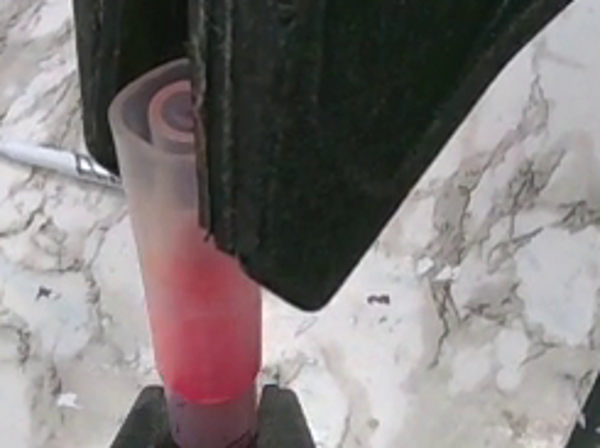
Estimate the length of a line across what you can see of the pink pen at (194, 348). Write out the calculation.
True size ≈ 1.3 cm
Edges: (155, 355), (259, 337)
Size in the image = √((259 − 155)² + (355 − 337)²) = 106 px
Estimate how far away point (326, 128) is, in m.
0.07
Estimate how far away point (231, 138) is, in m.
0.07
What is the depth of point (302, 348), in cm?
38.8
